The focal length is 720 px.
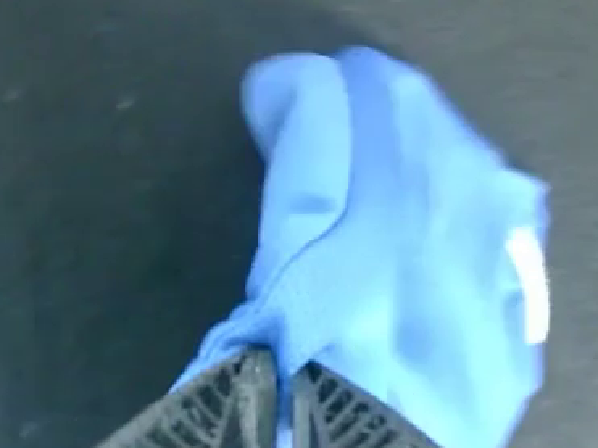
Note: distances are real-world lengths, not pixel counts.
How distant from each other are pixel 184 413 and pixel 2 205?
5.27 inches

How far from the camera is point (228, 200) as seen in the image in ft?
0.710

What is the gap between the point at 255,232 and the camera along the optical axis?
0.217m

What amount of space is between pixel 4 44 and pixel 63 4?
21mm

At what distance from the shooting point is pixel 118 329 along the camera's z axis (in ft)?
0.723

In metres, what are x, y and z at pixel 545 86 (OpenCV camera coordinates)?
(0.071, -0.040, 0.211)

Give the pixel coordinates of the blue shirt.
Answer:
(390, 250)

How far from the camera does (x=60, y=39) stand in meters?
0.217

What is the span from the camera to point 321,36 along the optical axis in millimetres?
213

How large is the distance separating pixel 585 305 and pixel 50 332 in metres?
0.161

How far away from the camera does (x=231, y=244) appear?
0.712ft

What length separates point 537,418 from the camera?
0.215 meters

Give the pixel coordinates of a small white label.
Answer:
[531, 284]

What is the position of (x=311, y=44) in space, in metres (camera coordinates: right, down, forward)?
(0.004, -0.052, 0.213)

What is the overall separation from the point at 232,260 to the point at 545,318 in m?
0.095

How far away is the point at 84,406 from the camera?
222mm
